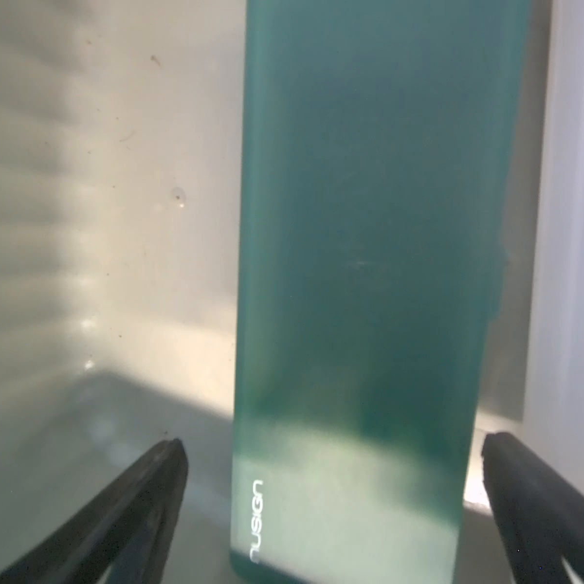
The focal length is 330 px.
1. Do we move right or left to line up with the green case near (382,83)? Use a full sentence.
With the gripper as reference, the green case near (382,83) sits to the right.
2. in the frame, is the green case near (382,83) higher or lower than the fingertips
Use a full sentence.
In the frame, the green case near (382,83) appears higher than the fingertips.
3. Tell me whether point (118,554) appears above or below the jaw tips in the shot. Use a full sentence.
In the shot, point (118,554) is below the jaw tips.
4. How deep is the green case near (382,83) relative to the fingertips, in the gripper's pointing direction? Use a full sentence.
The approach depth from the fingertips to the green case near (382,83) is about 0.032 m.
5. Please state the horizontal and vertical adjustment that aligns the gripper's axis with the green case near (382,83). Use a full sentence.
To line the gripper up with the green case near (382,83) in its own frame, it should move 0.013 m to the right and 0.092 m up.
